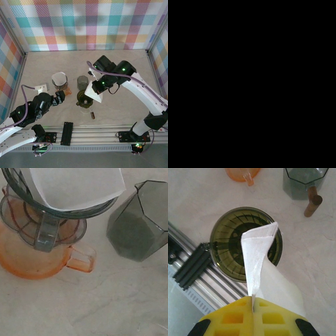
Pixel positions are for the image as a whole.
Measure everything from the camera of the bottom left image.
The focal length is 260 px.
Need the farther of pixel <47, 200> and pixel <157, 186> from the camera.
Pixel <157, 186>
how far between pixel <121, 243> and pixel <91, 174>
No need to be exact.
7 inches
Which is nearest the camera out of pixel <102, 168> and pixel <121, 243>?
Pixel <102, 168>
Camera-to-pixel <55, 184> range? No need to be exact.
9 inches
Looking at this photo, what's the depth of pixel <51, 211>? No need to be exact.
8 inches
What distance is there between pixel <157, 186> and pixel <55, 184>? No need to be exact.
7 inches
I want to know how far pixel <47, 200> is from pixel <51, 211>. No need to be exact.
1 inch
